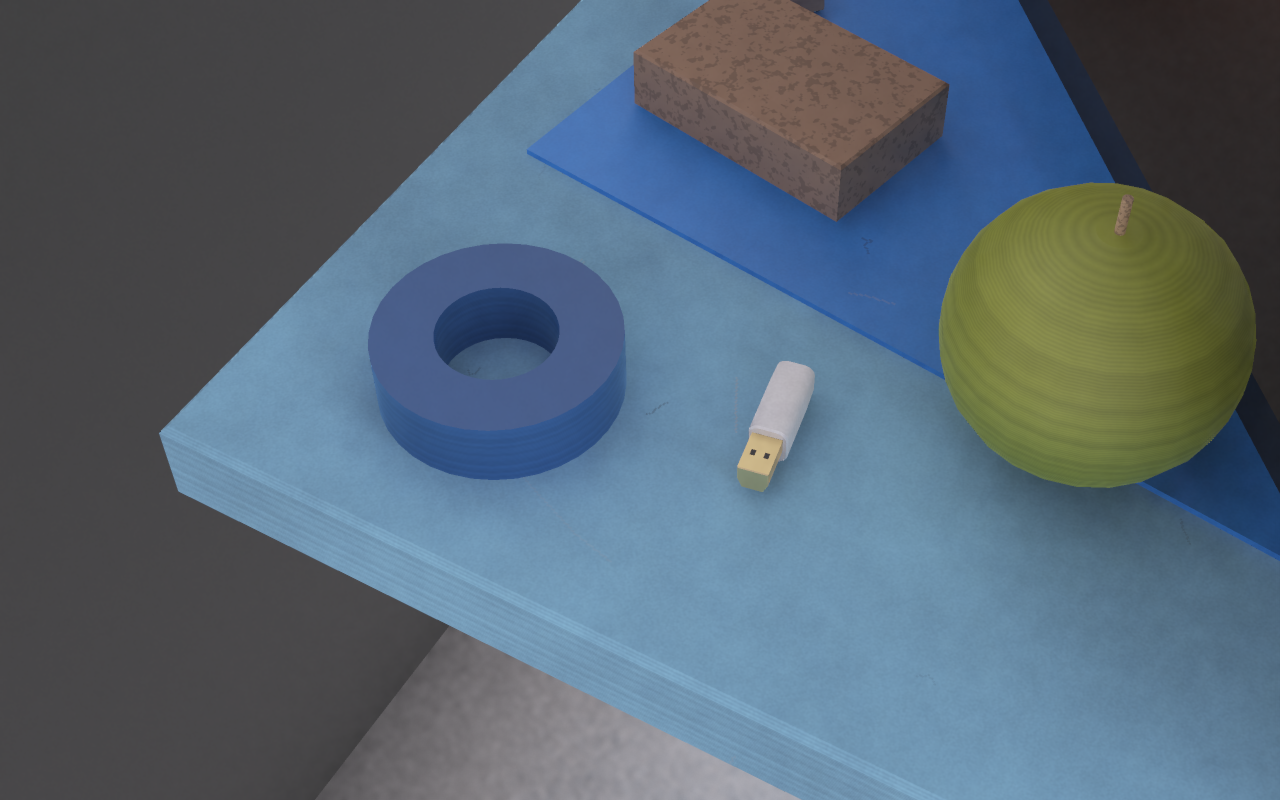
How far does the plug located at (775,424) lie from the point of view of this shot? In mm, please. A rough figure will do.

It's 451 millimetres away.

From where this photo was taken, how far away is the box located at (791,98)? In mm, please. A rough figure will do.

It's roughly 516 millimetres from the lens.

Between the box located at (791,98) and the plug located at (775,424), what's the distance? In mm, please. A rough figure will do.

Around 112 millimetres.

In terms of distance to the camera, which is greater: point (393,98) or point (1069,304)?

Point (393,98) is the more distant one.

